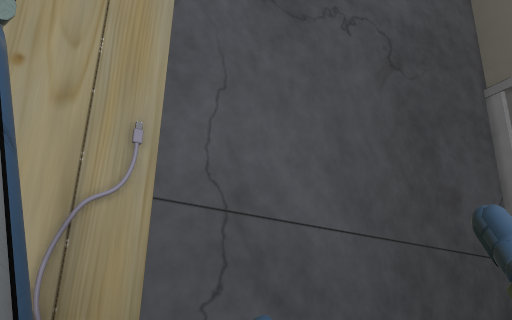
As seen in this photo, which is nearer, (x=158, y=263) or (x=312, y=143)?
(x=158, y=263)

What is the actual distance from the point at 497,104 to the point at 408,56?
581 millimetres

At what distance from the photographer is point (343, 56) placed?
1.927m

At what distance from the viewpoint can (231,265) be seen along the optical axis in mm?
1365

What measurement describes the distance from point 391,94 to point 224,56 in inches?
32.34

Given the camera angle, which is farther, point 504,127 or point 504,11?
point 504,11

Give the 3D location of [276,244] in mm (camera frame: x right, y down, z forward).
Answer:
(65, 268, 1470)

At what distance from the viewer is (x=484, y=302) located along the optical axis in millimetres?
1918

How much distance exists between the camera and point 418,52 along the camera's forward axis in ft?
7.317

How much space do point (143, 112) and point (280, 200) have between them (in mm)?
1040

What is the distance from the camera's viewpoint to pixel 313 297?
1.482 meters

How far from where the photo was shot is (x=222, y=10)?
5.425 feet

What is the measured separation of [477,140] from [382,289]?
1.046 meters

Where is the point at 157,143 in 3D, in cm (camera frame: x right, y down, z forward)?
(-11.2, -1.9, 52.7)

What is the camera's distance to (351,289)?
1.573 metres

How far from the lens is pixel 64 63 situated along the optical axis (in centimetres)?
49.9

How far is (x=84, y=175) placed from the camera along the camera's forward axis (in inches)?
18.64

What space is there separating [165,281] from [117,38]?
85.2cm

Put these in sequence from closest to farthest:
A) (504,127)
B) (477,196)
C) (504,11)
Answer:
(477,196)
(504,127)
(504,11)

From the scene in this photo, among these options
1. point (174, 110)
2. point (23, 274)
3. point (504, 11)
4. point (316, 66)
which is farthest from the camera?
point (504, 11)

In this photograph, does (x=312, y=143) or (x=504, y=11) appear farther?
(x=504, y=11)

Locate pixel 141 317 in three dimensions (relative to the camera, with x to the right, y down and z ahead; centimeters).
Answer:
(-29.4, 40.4, 118.7)

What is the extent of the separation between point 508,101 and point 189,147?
1749 millimetres
